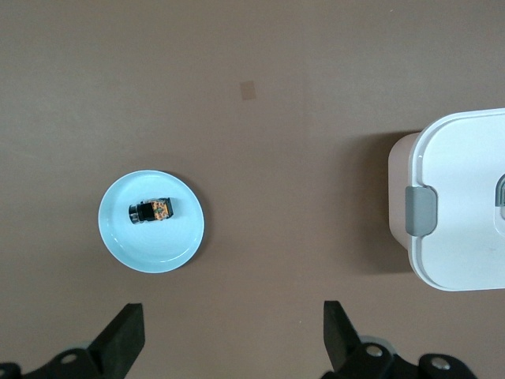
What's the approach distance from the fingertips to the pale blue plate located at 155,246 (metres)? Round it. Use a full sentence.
Moving straight along its axis, the tool tip reaches the level of the pale blue plate located at 155,246 after 0.39 m.
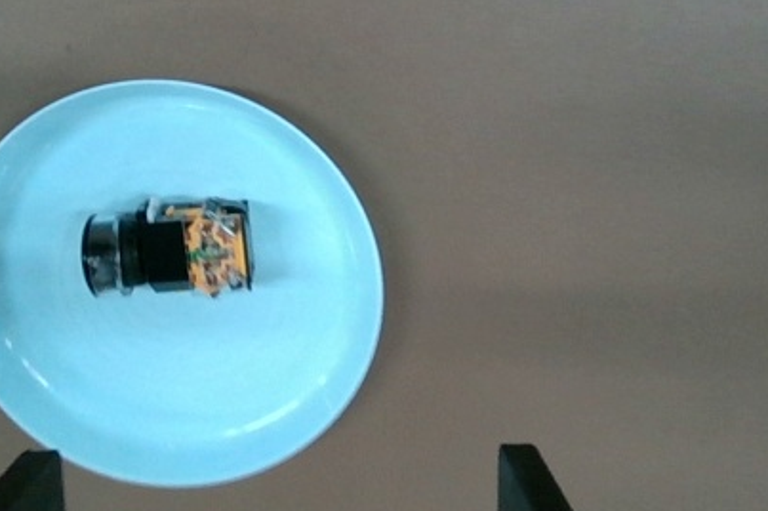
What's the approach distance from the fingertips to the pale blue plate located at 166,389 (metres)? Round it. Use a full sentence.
Moving straight along its axis, the tool tip reaches the level of the pale blue plate located at 166,389 after 0.18 m.
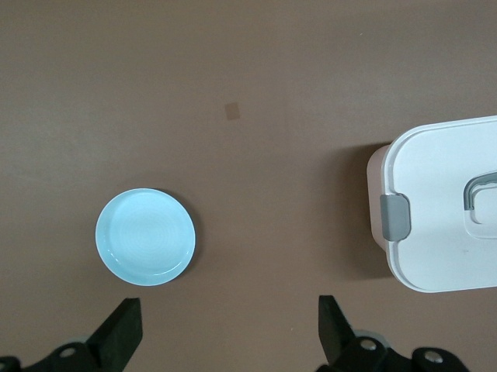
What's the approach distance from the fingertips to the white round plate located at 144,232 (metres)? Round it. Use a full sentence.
Moving straight along its axis, the tool tip reaches the level of the white round plate located at 144,232 after 0.40 m.
